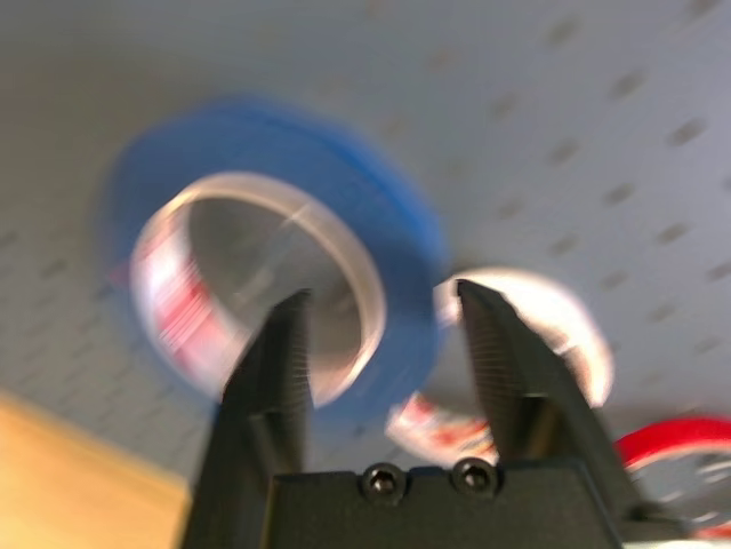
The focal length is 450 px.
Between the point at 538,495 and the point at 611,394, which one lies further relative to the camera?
the point at 611,394

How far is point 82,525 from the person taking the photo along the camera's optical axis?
26.9 centimetres

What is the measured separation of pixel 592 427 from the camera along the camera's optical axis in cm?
8.0

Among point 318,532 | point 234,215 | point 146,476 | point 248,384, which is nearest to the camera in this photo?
point 318,532

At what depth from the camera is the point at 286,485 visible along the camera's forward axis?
6.6 cm

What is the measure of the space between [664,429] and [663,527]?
21.0cm

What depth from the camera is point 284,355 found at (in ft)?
0.31

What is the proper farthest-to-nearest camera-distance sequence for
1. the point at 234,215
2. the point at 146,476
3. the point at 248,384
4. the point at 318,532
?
the point at 146,476 > the point at 234,215 > the point at 248,384 > the point at 318,532

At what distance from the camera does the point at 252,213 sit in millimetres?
200

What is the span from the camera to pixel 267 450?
82 mm

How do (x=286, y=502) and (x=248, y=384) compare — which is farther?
(x=248, y=384)

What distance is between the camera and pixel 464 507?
0.06 m

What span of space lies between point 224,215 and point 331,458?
199mm

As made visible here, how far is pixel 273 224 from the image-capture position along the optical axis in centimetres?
20.1

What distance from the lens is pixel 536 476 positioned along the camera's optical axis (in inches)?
2.59

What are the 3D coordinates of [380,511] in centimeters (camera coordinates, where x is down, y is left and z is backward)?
(3.3, -0.3, -6.3)

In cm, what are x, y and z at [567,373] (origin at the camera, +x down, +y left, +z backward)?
(2.0, -4.2, -9.1)

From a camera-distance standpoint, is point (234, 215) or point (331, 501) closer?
point (331, 501)

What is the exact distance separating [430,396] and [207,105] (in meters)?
0.18

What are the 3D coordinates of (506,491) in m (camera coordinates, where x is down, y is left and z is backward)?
(0.031, -0.021, -0.064)

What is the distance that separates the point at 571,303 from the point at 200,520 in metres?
0.18

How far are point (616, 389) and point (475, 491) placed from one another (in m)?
0.20
